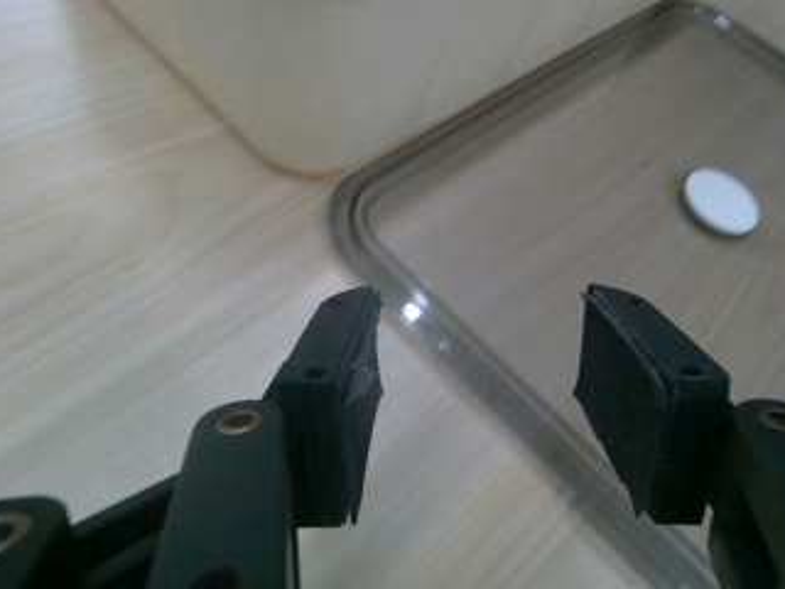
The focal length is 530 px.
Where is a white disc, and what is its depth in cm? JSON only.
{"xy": [719, 200], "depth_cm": 23.2}
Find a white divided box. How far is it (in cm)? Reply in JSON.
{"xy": [329, 77], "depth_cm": 15.4}
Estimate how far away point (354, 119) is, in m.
0.17
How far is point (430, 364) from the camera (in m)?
0.17
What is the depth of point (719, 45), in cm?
31.8
